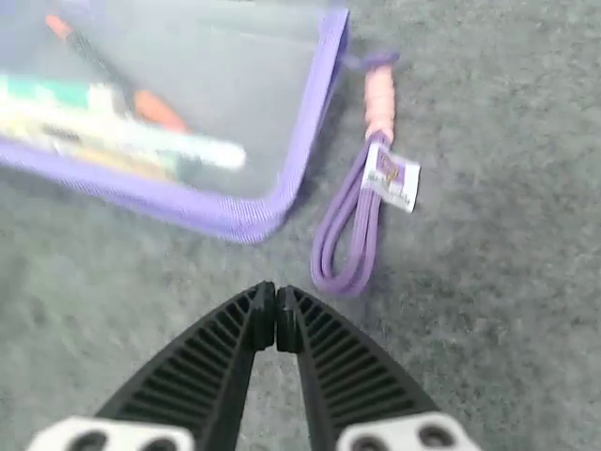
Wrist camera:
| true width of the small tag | 2.9 centimeters. |
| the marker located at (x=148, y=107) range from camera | 24.2 centimeters. |
